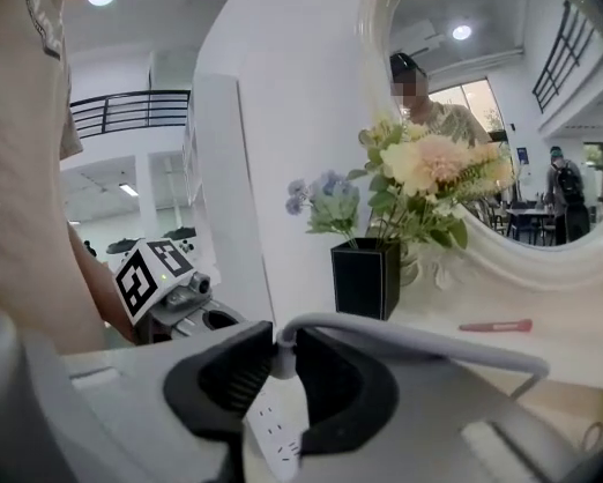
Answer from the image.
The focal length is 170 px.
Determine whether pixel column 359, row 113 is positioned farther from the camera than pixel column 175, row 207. No.
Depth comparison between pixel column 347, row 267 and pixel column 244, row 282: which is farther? Pixel column 244, row 282.
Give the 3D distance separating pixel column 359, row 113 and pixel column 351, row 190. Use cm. 18.0 centimetres.
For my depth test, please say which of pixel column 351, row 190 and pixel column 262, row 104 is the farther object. Pixel column 262, row 104.
